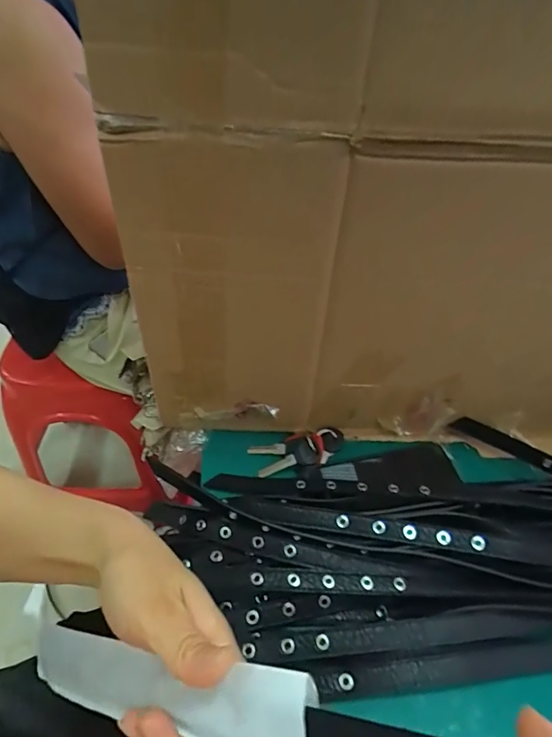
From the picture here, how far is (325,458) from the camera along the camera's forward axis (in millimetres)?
485

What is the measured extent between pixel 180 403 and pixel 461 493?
293 mm

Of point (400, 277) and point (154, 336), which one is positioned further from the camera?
point (154, 336)

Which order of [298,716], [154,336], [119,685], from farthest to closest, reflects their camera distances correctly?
[154,336] → [119,685] → [298,716]

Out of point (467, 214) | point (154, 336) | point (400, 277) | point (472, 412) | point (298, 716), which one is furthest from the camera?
point (472, 412)

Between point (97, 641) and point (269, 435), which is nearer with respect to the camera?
point (97, 641)

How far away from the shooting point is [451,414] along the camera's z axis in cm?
48.1

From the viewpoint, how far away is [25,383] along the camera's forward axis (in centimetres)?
84.1

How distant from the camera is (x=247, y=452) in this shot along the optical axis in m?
0.50

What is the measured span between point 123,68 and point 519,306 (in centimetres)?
35.5

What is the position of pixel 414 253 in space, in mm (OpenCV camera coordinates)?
(109, -90, 352)

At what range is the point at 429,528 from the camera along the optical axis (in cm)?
40.1

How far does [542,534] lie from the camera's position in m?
0.40

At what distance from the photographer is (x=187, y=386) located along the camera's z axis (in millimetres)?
453

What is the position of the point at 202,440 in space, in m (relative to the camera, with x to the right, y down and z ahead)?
(-0.081, 0.080, 0.497)

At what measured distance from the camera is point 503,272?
36.2cm

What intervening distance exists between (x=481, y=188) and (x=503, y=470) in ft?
1.02

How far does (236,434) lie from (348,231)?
26.8 centimetres

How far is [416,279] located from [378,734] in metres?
0.30

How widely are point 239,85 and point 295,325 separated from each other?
0.19 meters

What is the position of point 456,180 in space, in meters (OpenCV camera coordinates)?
(0.123, -0.128, 0.306)

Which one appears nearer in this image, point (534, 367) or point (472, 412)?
point (534, 367)

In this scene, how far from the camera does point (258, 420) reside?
49.1cm
